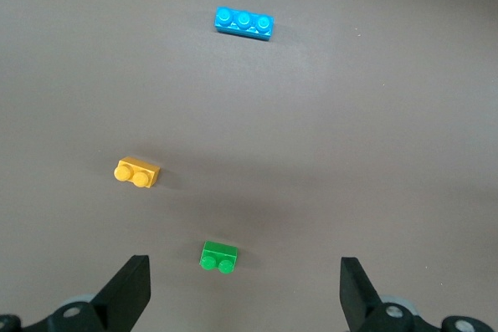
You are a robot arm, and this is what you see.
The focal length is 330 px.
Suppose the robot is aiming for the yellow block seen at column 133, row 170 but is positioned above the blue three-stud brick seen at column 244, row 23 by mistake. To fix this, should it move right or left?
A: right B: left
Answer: B
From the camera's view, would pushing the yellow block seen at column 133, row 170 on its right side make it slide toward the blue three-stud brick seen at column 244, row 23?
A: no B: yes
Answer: A
